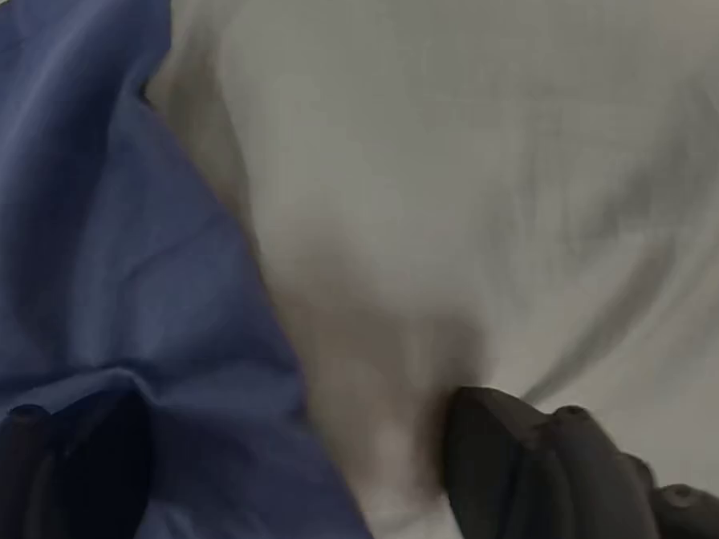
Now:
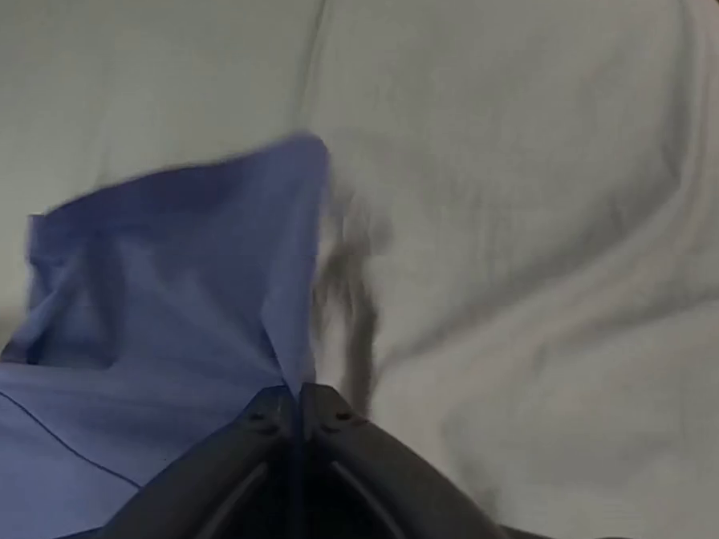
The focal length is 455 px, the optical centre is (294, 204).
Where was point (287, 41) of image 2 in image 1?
out of view
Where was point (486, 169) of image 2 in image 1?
[508, 30]
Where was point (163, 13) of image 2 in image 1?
out of view
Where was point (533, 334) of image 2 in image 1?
[612, 331]
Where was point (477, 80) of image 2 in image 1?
out of view
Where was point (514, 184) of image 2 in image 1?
[558, 57]
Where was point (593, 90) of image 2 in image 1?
out of view
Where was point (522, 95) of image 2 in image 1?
out of view
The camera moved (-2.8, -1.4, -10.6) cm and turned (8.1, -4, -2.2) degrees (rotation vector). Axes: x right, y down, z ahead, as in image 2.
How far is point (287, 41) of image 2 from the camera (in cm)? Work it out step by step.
In image 1: out of view, so can't triangulate
Depth ≈ 28.7 cm
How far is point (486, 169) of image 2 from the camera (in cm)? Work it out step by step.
In image 1: (508, 30)
Lens distortion: too large to triangulate
Depth ≈ 22.7 cm
